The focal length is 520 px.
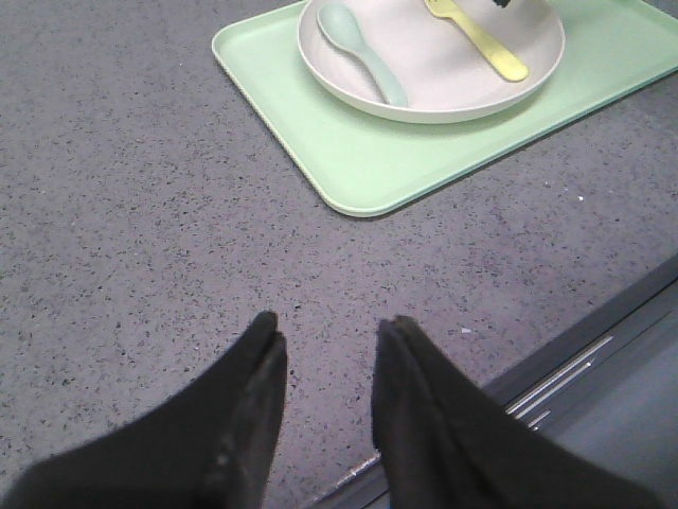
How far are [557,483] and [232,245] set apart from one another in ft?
0.996

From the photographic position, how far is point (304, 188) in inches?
14.91

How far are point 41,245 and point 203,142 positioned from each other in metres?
0.136

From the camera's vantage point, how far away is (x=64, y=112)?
44.2 centimetres

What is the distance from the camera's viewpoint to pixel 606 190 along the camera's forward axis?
1.204ft

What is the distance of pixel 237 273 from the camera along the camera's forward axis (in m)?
0.337

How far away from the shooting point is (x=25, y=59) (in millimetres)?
493

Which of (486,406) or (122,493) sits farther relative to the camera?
(486,406)

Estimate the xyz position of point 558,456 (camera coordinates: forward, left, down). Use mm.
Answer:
(69, -29, 30)

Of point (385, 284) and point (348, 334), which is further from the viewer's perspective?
point (385, 284)

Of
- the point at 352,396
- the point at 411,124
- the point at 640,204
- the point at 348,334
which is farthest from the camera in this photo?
the point at 411,124

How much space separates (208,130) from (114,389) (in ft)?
0.700

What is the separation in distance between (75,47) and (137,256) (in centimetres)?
27.3

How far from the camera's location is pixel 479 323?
0.308 m

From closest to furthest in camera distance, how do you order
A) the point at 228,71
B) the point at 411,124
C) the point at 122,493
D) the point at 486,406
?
the point at 122,493 → the point at 486,406 → the point at 411,124 → the point at 228,71

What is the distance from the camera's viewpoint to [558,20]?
443 mm

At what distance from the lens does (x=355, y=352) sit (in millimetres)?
300

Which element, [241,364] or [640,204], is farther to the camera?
[640,204]

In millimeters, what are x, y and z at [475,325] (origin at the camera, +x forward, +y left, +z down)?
(308, -80, 55)

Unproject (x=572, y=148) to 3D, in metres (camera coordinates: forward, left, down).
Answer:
(0.393, -0.175, -0.062)

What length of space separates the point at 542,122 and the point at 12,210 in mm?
401

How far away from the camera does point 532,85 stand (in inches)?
15.60

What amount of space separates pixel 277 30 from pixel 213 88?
0.320ft
